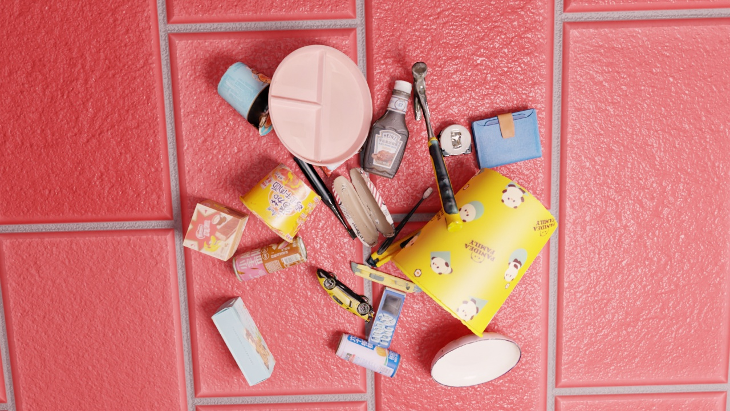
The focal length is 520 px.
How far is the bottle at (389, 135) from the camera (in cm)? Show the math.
Opposite edges: (410, 82), (373, 174)
True size ≈ 20.0 cm
Size in the image = √((410 − 373)² + (174 − 82)²) = 99 px
Depth = focal length × true size / size in the image = 520 × 20.0 / 99 = 105.1 cm
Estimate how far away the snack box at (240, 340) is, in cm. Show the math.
Opposite edges: (223, 303), (266, 379)
True size ≈ 18.4 cm
Size in the image = √((266 − 223)² + (379 − 303)²) = 87 px
Depth = focal length × true size / size in the image = 520 × 18.4 / 87 = 110.0 cm
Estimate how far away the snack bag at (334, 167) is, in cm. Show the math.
Opposite edges: (320, 168), (362, 149)
True size ≈ 9.5 cm
Size in the image = √((362 − 320)² + (168 − 149)²) = 46 px
Depth = focal length × true size / size in the image = 520 × 9.5 / 46 = 107.4 cm
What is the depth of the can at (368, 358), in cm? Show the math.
Opposite edges: (338, 343), (397, 367)
True size ≈ 13.7 cm
Size in the image = √((397 − 338)² + (367 − 343)²) = 64 px
Depth = focal length × true size / size in the image = 520 × 13.7 / 64 = 111.3 cm
